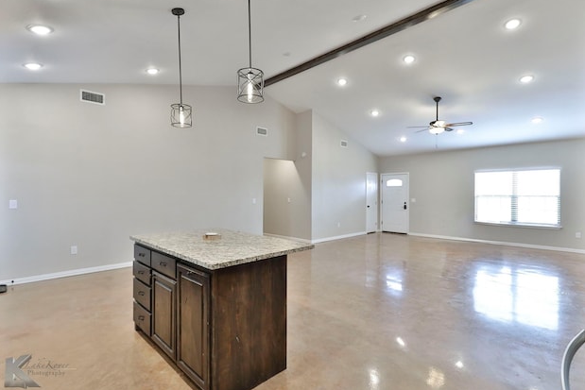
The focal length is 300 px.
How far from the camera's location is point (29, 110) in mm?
4346

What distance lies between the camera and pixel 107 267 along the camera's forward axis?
16.5ft

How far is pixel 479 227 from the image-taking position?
795 cm

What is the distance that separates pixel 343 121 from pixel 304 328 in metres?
5.94

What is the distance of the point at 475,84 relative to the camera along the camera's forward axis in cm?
513

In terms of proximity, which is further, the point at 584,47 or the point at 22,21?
the point at 584,47

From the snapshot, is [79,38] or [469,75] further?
[469,75]

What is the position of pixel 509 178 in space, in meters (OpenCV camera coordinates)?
(5.58, -0.44, 7.52)

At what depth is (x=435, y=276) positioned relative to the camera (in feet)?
15.5

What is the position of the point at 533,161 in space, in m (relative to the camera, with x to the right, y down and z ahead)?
(5.86, -0.81, 7.13)

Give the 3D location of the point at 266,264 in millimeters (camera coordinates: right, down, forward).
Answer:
(-188, 499, 2116)

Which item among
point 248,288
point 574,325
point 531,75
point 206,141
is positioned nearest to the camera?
point 248,288

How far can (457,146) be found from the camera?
26.3 ft

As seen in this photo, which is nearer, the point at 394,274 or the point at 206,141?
the point at 394,274

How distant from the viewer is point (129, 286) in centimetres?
424

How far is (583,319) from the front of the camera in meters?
3.13

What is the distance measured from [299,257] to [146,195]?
3.13 m

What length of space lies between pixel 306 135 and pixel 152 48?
171 inches

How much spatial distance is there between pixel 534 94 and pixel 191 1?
5.64 meters

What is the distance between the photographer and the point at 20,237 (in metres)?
4.31

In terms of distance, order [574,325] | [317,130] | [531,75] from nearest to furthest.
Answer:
[574,325], [531,75], [317,130]

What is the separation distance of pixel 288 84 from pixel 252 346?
5.57 meters

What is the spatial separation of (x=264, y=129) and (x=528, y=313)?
5796 millimetres
